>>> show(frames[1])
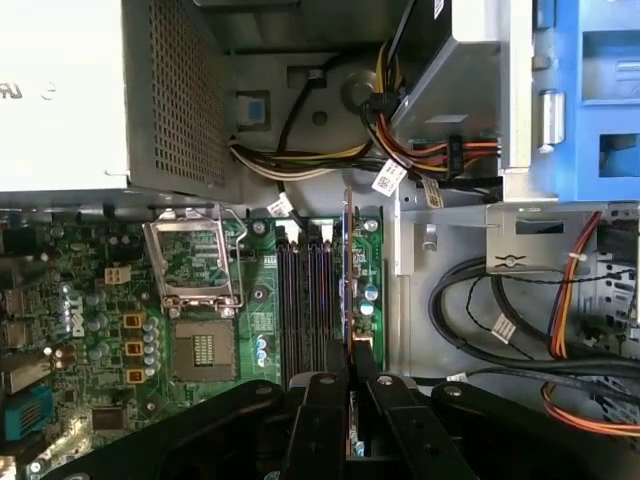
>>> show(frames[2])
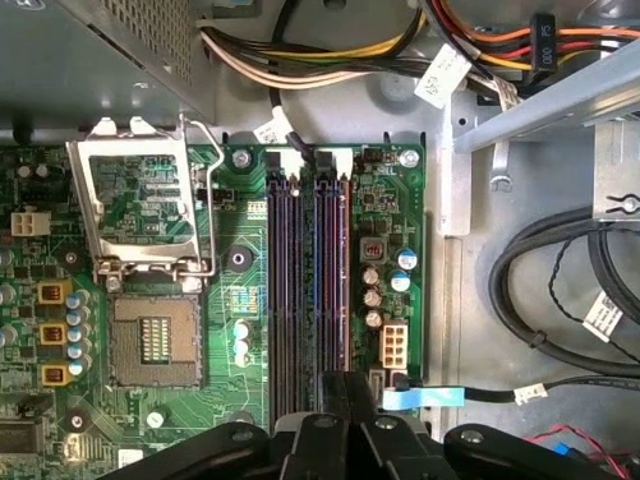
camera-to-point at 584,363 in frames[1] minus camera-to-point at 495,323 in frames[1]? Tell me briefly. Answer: Depth difference is -4.4 centimetres.
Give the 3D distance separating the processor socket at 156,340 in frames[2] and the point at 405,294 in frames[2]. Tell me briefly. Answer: I'd say 11.2 centimetres.
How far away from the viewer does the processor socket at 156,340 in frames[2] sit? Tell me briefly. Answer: 22.2 centimetres from the camera.
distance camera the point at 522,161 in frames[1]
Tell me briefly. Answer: The point at 522,161 in frames[1] sits about 10.6 centimetres away.
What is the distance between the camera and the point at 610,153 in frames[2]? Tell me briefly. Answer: 17.6 centimetres or so.
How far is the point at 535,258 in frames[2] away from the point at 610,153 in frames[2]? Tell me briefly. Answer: 7.1 centimetres or so.
